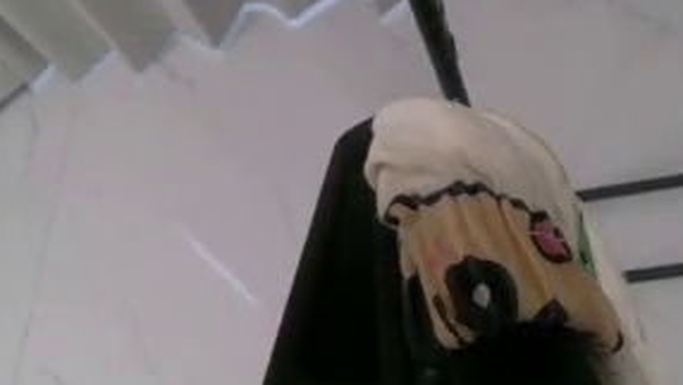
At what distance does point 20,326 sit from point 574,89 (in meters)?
1.058

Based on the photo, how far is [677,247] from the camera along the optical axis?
3.723 ft

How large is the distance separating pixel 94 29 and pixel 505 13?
0.822 m

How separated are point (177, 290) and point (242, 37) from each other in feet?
1.792

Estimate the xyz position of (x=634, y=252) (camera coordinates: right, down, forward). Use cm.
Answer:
(42.9, 8.8, 114.9)

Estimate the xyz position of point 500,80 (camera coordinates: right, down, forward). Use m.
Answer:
(0.278, -0.197, 1.360)

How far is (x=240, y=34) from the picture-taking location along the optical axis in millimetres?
1578

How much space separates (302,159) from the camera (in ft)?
4.598

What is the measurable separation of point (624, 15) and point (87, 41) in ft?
3.442

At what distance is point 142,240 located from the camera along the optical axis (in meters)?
1.411

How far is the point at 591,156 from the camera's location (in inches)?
48.97

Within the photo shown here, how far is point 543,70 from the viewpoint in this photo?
4.408ft

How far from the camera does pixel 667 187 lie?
1.179 metres

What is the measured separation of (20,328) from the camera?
1386 mm

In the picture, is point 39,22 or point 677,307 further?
point 39,22

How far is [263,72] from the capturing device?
1.518 meters

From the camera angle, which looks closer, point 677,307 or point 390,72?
point 677,307

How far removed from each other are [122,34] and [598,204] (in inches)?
37.76

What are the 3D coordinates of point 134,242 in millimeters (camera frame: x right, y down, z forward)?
(-377, 92, 1411)

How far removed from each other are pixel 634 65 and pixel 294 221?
2.061 feet
